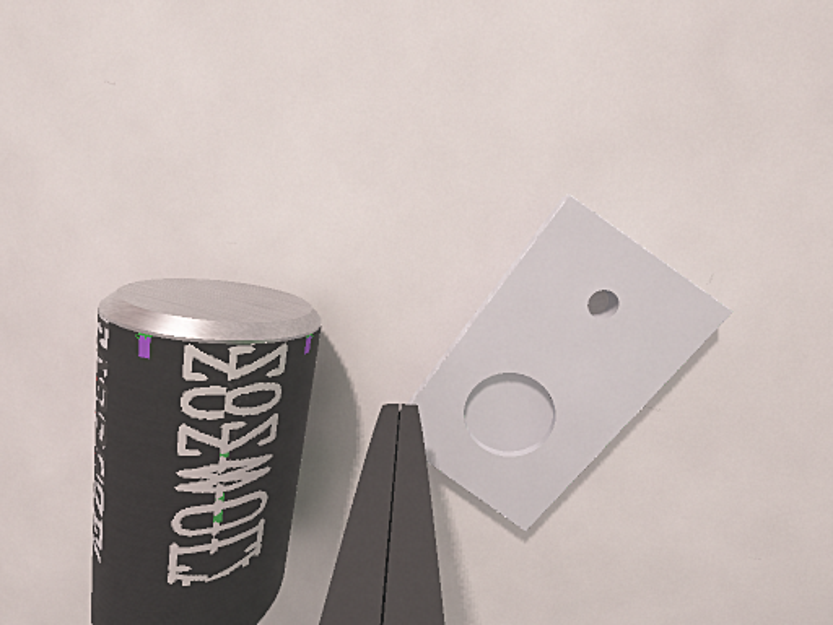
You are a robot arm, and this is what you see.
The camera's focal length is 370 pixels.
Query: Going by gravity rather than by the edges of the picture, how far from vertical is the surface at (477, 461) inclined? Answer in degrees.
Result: 90°
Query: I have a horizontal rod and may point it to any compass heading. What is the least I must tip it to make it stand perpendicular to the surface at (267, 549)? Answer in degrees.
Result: 18°
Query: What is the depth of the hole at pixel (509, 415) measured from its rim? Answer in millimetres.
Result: 4 millimeters
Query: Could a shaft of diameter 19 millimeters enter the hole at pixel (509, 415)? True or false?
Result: True
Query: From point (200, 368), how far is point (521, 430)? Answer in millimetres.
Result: 118 millimeters
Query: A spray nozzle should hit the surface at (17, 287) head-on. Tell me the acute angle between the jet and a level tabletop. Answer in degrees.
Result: 90°
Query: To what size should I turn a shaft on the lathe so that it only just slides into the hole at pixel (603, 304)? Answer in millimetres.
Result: 11 millimeters
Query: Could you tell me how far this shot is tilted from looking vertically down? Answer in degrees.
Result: 12°
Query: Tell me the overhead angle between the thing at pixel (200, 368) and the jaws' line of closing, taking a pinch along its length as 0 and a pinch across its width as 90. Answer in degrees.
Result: 78°
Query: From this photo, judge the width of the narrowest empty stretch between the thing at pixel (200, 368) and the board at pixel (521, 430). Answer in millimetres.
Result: 33 millimeters
